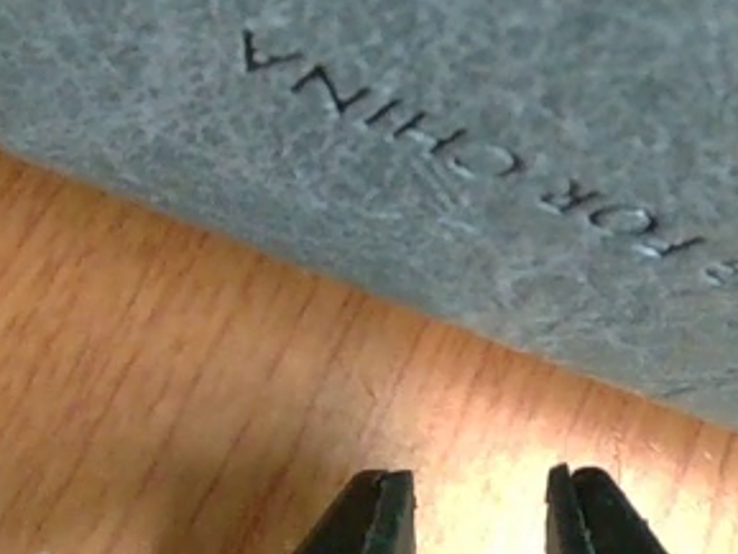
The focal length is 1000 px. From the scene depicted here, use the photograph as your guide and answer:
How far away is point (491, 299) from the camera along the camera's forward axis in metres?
0.082

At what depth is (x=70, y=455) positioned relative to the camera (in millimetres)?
97

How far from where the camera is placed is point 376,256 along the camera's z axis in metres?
0.079

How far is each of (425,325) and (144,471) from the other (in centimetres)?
3.3

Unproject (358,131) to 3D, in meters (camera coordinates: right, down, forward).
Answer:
(-0.001, -0.009, 0.060)

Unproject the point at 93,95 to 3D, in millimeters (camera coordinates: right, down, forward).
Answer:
(-17, -12, 64)

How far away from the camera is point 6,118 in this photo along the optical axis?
2.79 inches

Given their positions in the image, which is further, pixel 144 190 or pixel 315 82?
pixel 144 190

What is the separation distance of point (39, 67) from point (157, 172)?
1.3 centimetres

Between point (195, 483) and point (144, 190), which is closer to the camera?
point (144, 190)

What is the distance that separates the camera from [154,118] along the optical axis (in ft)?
0.212

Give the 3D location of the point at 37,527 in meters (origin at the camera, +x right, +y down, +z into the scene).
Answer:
(-0.029, 0.022, 0.095)

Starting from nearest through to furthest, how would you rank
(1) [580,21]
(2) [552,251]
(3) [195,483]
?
1. (1) [580,21]
2. (2) [552,251]
3. (3) [195,483]

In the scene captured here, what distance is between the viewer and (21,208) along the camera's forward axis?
97 mm

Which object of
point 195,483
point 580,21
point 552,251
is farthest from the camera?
point 195,483

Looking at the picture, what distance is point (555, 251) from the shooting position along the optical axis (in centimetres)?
7.0

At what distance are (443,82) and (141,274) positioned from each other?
0.183ft

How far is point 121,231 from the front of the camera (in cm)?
10.1

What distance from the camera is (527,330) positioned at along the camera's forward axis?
8.7cm

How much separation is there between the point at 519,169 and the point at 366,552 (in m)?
0.034

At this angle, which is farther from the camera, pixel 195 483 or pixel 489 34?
pixel 195 483
